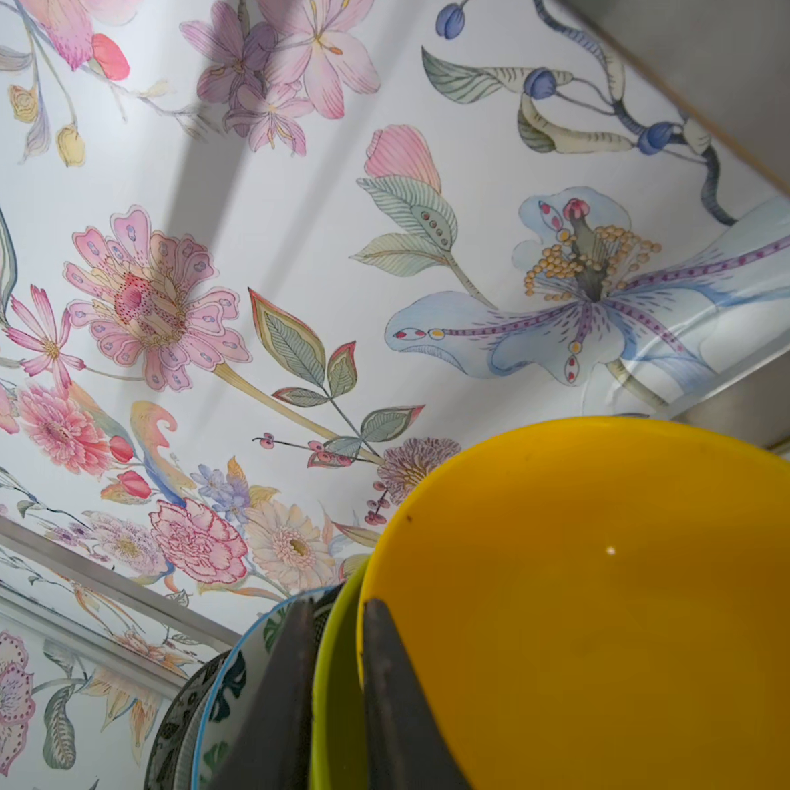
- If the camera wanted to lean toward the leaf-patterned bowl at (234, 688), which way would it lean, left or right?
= left
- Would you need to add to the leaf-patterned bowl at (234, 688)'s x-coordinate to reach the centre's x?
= yes
